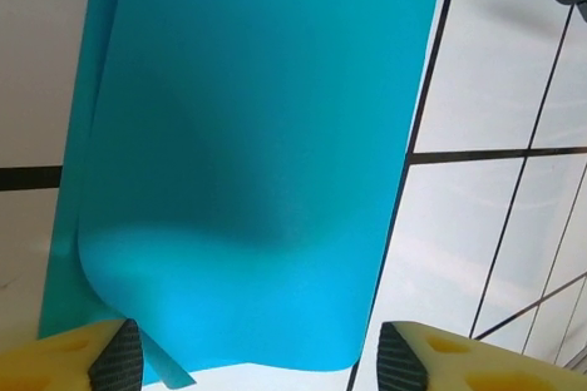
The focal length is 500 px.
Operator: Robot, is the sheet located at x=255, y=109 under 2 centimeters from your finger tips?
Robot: Nope
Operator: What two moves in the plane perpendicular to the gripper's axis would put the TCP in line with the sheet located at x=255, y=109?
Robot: Left: 0.1 centimeters, up: 3.4 centimeters
